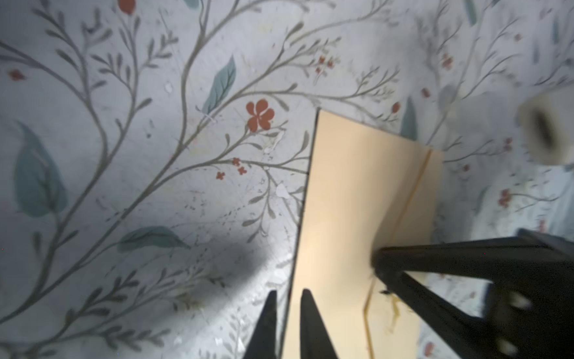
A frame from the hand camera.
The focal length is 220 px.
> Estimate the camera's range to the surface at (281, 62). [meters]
0.116 m
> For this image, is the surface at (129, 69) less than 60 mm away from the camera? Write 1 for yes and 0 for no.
0
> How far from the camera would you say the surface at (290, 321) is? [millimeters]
123 mm
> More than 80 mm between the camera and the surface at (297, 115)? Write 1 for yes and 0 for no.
1
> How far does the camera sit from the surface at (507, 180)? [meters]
0.201 m
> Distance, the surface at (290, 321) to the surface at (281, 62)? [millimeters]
132 mm
